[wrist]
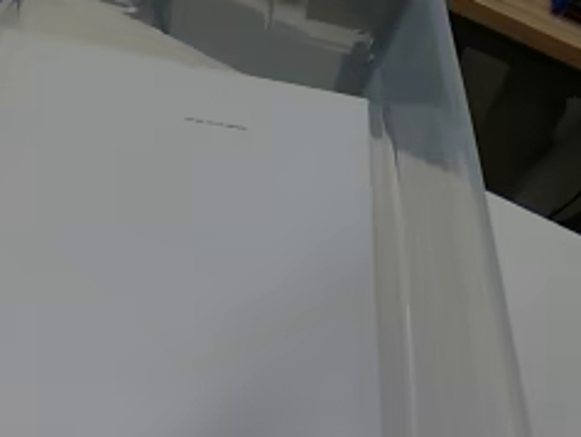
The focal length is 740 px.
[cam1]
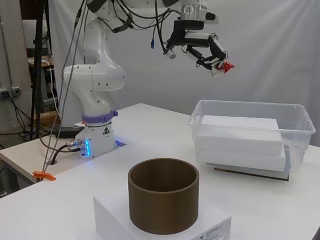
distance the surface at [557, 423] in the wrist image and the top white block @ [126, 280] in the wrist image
324 mm
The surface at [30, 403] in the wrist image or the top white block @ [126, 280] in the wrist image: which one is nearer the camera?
the surface at [30, 403] in the wrist image
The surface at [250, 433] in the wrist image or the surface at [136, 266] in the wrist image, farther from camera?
the surface at [136, 266] in the wrist image
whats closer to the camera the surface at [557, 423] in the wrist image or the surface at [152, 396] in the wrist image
the surface at [152, 396] in the wrist image
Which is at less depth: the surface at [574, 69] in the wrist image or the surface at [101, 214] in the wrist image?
the surface at [101, 214] in the wrist image
